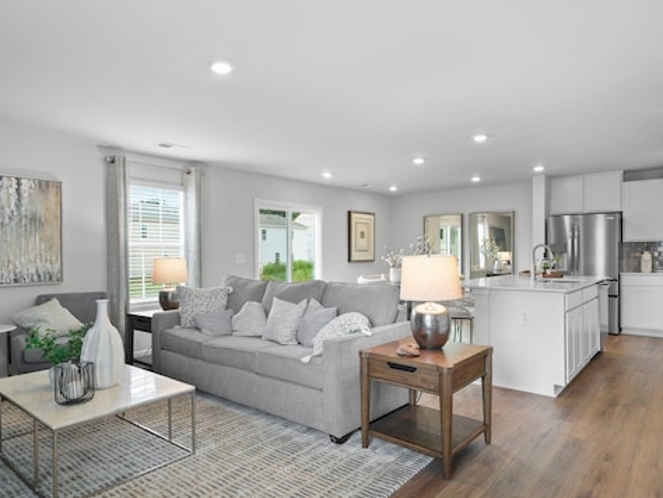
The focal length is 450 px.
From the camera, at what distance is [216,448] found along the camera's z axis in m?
2.83

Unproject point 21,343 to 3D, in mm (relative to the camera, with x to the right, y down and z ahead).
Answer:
(-2592, 790, 3704)

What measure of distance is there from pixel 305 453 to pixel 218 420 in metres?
0.86

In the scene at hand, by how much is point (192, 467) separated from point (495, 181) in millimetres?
6603

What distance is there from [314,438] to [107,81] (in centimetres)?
277

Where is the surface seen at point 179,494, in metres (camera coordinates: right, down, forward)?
(-0.78, 1.27, 2.30)

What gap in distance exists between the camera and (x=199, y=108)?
3650 mm

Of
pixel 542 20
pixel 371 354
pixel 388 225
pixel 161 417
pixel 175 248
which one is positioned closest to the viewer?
pixel 542 20

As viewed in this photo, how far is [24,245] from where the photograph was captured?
4280 millimetres

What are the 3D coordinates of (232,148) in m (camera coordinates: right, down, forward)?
(-1.11, -1.12, 5.06)

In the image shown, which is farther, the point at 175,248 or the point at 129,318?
the point at 175,248

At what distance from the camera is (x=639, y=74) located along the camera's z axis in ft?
9.97

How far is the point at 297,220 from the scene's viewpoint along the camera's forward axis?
7.48 metres

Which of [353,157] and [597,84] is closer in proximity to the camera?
[597,84]

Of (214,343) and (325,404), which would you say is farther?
(214,343)

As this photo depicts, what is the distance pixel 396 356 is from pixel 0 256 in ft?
12.4

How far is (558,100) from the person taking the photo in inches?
139

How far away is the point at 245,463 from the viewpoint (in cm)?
263

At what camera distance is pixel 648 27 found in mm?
2407

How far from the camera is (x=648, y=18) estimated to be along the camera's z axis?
2323 mm

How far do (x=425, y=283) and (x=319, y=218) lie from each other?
512cm

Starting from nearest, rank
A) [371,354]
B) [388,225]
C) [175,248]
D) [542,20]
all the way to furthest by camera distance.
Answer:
1. [542,20]
2. [371,354]
3. [175,248]
4. [388,225]

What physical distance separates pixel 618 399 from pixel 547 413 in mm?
818
